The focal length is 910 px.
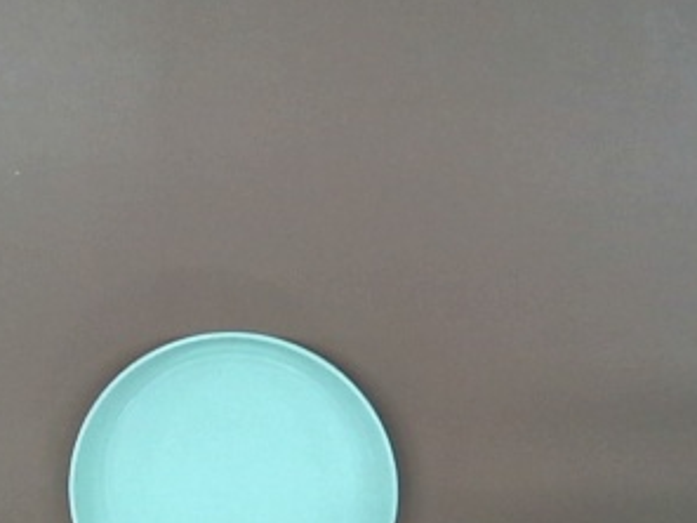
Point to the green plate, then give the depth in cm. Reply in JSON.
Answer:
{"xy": [234, 491], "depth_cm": 55.4}

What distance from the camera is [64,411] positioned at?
55.1 centimetres

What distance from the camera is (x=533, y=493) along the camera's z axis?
56.5 cm

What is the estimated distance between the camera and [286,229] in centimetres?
54.7

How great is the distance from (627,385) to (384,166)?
0.198 m

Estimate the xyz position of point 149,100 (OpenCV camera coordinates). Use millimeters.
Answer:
(-118, -95, 539)

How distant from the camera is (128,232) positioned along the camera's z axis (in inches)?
21.42

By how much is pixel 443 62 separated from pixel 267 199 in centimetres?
12.9

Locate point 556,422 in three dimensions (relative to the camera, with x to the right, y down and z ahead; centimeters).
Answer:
(12.6, 9.9, 56.2)

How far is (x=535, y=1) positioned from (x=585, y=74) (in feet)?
0.166

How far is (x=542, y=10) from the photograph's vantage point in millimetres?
543

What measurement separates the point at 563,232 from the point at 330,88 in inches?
6.36

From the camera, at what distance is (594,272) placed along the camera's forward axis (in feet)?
1.823

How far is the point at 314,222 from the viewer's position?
54.8 centimetres

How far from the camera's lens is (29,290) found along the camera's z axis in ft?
1.788
